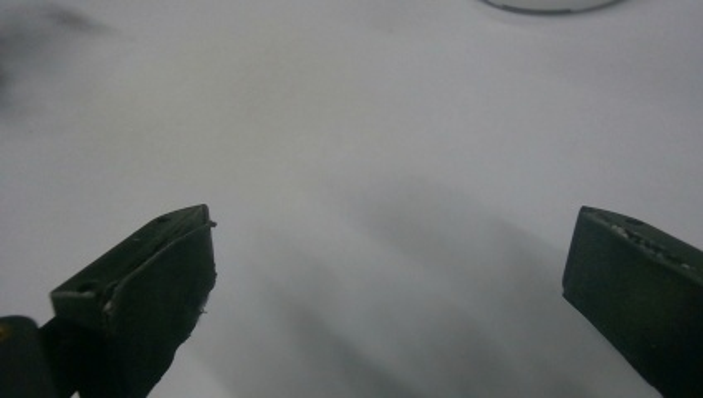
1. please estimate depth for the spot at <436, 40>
0.222 metres
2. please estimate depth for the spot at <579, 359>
0.113 metres
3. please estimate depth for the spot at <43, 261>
0.175 metres
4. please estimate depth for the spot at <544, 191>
0.149 metres
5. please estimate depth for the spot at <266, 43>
0.255 metres
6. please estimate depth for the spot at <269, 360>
0.129 metres
